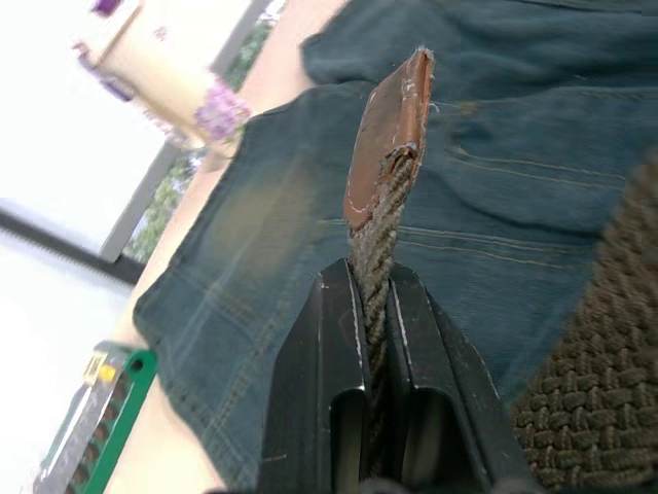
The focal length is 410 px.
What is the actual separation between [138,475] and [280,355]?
0.295m

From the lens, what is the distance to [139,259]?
0.687 metres

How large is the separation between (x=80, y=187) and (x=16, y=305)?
196mm

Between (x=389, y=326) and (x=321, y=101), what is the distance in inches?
11.91

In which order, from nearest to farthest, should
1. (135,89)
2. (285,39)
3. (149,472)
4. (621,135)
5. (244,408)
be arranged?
(621,135) → (244,408) → (149,472) → (135,89) → (285,39)

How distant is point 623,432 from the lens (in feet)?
0.287

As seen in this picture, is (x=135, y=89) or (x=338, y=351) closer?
(x=338, y=351)

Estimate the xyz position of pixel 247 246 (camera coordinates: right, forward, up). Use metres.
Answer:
(-0.066, 0.327, 0.000)

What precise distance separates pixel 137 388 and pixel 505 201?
31.4 cm

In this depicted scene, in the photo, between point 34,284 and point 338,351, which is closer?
point 338,351

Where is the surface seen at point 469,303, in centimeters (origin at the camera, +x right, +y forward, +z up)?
(5.9, 17.0, -2.4)

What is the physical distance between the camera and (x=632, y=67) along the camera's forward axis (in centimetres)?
16.3

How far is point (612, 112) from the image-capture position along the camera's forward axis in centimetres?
15.8

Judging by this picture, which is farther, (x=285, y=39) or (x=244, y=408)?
(x=285, y=39)

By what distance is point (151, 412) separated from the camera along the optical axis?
1.046 feet

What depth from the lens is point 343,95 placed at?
1.033ft

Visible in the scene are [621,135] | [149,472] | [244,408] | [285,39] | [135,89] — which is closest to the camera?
[621,135]

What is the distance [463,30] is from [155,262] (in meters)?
0.396

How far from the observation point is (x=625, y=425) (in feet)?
0.289

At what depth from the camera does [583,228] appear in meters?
0.150

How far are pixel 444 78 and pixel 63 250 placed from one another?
61.2 centimetres

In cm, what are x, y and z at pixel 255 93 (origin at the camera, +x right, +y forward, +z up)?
(-9.5, 51.7, 19.8)

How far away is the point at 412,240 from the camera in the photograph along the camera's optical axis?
20.7cm
